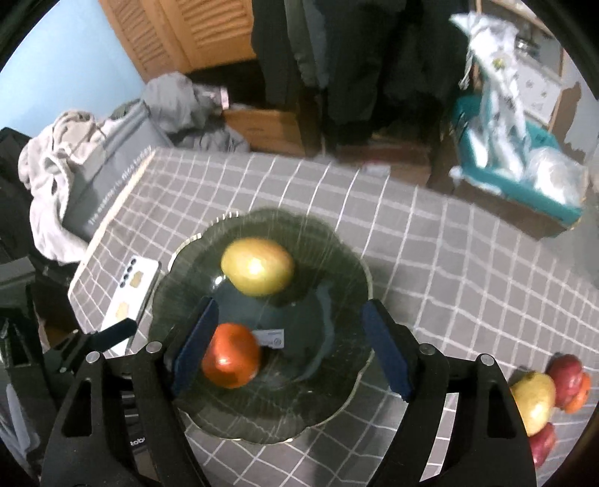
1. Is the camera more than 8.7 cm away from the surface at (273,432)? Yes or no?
Yes
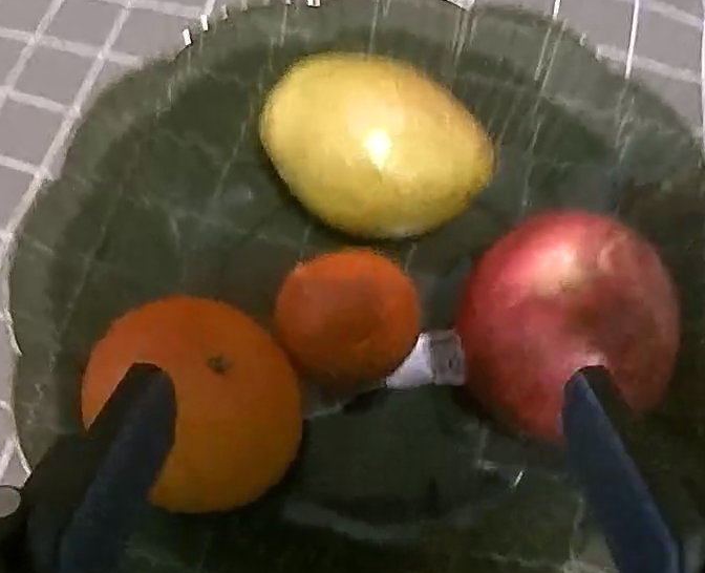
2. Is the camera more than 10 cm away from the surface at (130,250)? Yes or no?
Yes
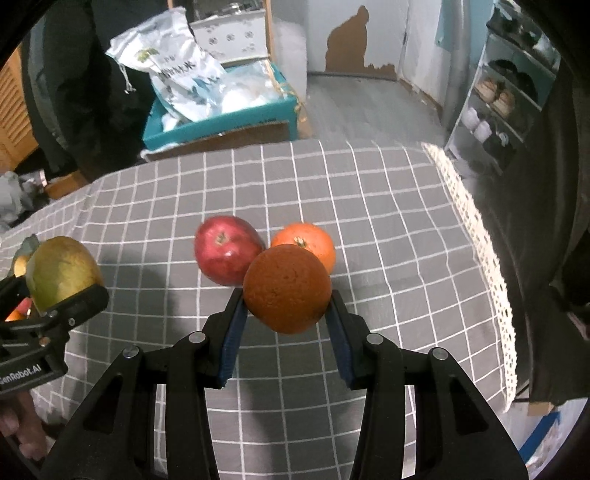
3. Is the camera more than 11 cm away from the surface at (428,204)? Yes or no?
Yes
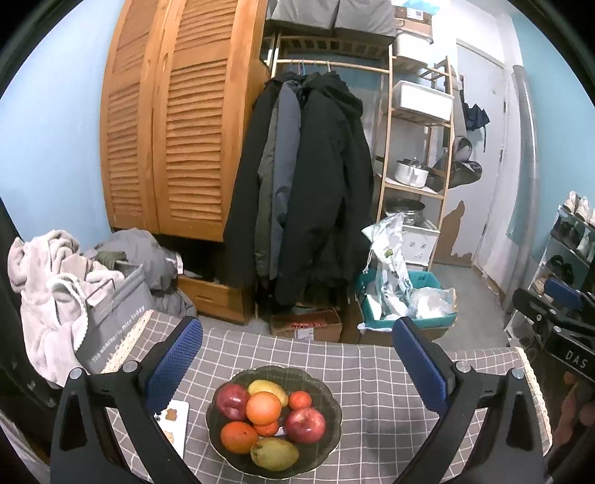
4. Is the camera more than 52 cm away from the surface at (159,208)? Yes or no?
Yes
